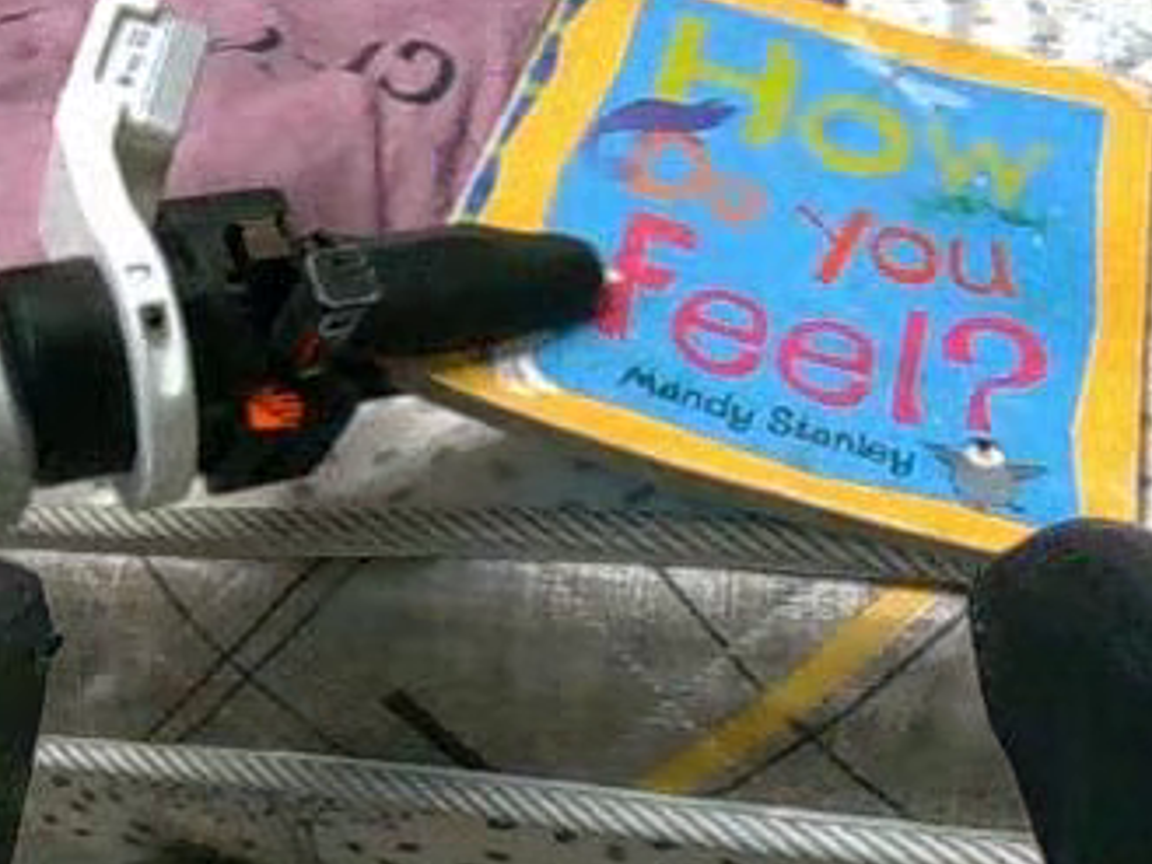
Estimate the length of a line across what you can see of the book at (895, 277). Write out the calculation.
Actual span: about 16.4 cm
Edges: (483, 161), (1143, 348)
Apparent span = sqrt((1143 - 483)^2 + (348 - 161)^2) = 686 px
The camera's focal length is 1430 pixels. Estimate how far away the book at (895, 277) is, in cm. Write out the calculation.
Depth = focal length * actual span / apparent span = 1430 * 16.4 / 686 = 34.2 cm
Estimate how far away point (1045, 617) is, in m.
0.091
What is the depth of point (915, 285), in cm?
34.3
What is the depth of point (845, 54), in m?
0.395
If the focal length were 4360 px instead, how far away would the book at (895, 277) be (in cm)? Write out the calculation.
Depth = focal length * actual span / apparent span = 4360 * 16.4 / 686 = 104.2 cm
